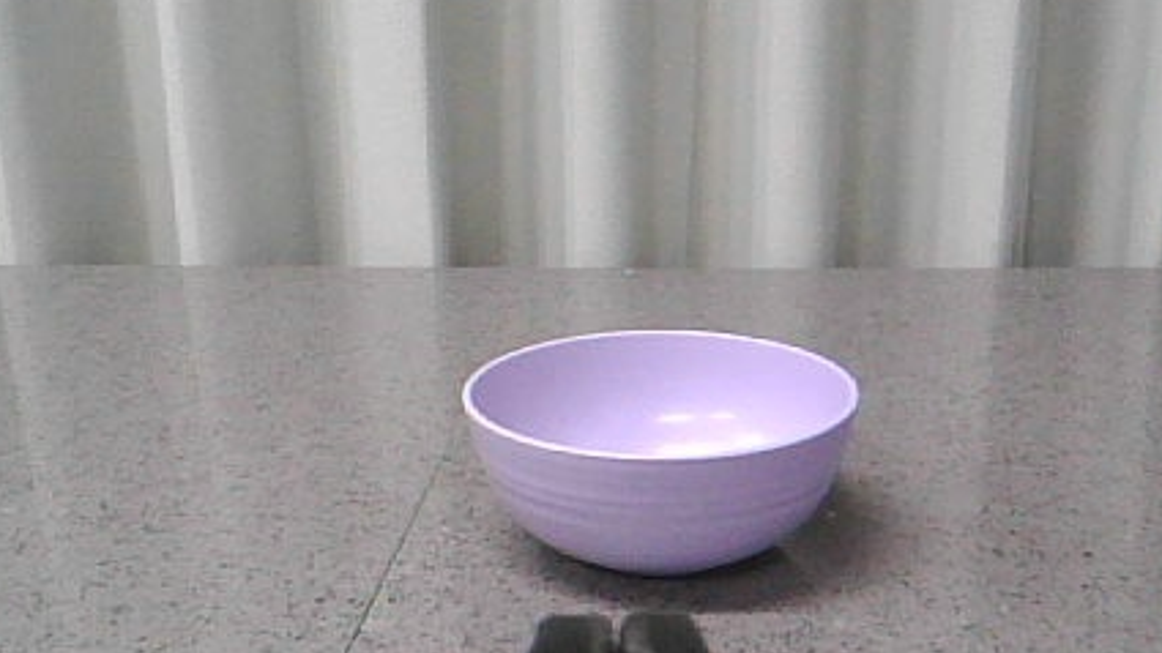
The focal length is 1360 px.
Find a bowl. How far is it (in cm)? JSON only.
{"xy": [649, 411], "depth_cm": 51.8}
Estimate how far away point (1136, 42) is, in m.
0.850
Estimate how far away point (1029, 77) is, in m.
0.841
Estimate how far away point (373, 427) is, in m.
0.598
